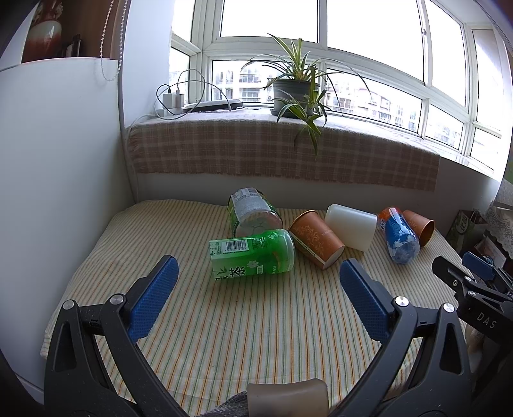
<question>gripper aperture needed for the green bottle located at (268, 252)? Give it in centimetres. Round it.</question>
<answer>Somewhere near 5cm.</answer>
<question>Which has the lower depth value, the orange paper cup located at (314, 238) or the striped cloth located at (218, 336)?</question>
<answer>The striped cloth is the nearer one.</answer>
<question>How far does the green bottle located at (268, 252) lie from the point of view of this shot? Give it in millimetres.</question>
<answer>Estimated at 257mm.</answer>
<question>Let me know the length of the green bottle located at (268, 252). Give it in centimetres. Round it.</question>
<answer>Approximately 11cm.</answer>
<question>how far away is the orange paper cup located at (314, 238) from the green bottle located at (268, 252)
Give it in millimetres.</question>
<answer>They're about 80mm apart.</answer>
